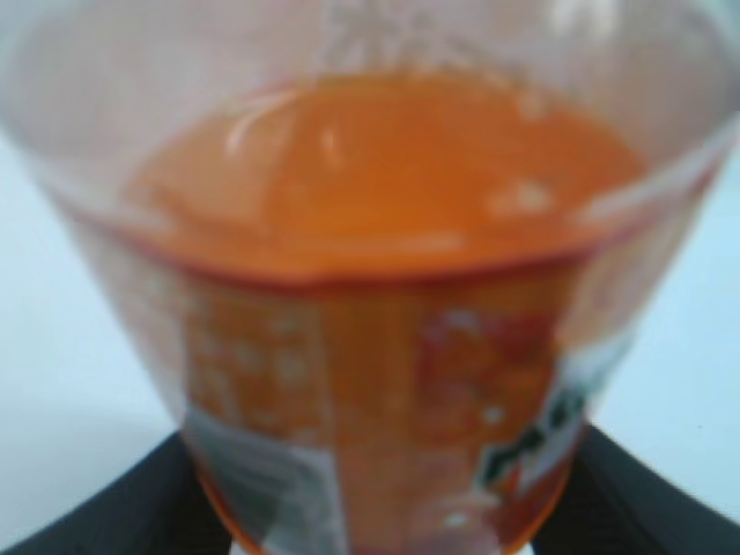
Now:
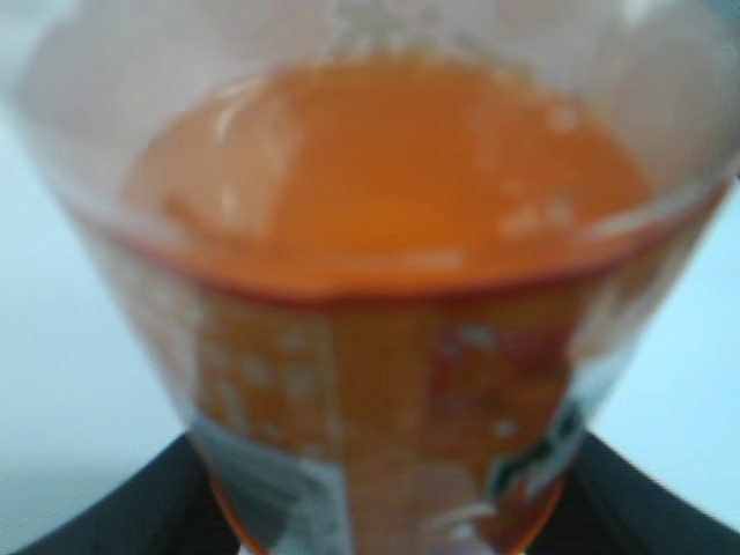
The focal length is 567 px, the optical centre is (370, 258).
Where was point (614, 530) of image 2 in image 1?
on the gripper
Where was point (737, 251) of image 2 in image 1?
out of view
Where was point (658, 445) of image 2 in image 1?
out of view
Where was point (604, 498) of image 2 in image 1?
on the gripper
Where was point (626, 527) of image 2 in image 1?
on the gripper
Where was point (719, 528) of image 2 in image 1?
on the gripper
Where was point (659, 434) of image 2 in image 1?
out of view
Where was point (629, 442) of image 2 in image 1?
out of view
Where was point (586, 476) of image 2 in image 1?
on the gripper
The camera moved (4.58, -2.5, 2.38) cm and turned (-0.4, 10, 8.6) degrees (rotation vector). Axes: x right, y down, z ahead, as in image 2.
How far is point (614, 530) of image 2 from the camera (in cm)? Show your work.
Same point in image 1: it moves with the camera, so can't triangulate
Estimated depth ≈ 7.1 cm
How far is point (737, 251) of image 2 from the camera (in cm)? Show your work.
Same point in image 1: out of view, so can't triangulate
Estimated depth ≈ 24.1 cm
